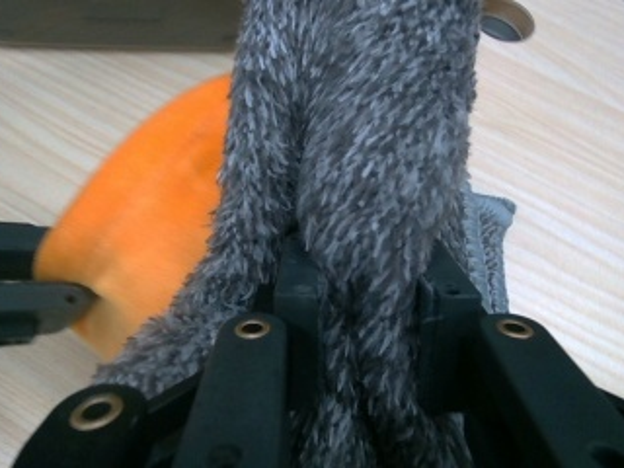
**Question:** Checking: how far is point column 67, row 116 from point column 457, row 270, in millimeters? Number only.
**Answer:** 240

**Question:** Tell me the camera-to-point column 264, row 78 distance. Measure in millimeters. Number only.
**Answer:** 92

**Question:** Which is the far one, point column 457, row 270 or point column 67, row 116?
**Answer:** point column 67, row 116

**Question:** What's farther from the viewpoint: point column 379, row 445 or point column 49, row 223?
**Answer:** point column 49, row 223

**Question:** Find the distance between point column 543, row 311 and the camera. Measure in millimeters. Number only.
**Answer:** 217

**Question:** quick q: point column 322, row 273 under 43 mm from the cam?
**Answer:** No

